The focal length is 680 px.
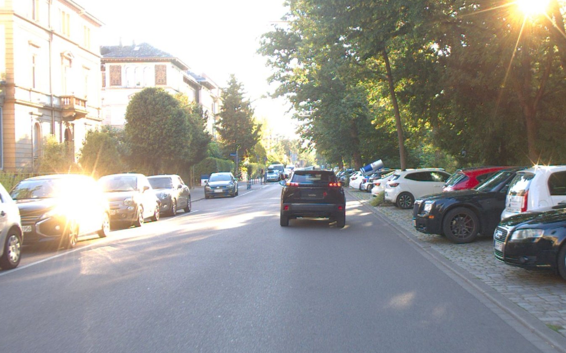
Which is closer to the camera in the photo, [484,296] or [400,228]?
[484,296]

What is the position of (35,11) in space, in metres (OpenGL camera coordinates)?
(-15.25, 9.75, -42.80)

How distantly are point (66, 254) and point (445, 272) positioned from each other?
266 inches

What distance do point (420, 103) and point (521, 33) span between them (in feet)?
15.8

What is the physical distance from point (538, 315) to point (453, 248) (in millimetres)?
5675

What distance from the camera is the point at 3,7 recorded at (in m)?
39.2

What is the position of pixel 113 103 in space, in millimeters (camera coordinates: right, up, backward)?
(-18921, 7851, -77014)

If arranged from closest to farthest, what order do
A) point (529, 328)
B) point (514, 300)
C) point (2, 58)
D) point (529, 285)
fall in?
point (529, 328), point (514, 300), point (529, 285), point (2, 58)

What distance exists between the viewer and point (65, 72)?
1831 inches

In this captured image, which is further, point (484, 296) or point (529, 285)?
point (529, 285)

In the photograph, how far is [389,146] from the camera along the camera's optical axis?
199ft

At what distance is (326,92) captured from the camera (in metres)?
54.4

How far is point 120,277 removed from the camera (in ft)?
29.1

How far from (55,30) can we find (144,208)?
2815cm

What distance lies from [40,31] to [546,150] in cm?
3180

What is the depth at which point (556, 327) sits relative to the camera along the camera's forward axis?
245 inches

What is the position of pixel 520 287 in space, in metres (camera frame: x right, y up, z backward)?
(2.96, -1.32, -8.29)

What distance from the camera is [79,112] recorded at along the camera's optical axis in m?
47.0

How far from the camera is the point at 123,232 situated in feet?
54.8

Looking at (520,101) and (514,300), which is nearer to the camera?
(514,300)

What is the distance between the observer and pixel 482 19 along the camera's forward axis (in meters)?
24.2

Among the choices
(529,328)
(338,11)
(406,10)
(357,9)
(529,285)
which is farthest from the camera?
(338,11)

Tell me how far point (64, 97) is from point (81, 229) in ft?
108
